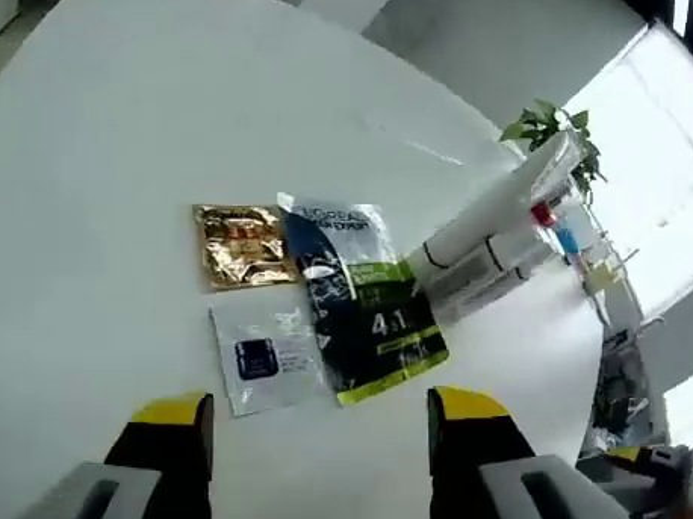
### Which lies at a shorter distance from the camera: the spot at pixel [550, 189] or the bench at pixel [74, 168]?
bench at pixel [74, 168]

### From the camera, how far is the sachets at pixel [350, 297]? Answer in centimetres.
21.7

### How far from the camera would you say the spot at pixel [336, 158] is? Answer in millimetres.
306

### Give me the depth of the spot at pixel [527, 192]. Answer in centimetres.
19.6

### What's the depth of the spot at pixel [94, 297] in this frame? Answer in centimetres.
11.8

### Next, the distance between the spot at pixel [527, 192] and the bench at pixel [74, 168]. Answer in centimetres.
29.7

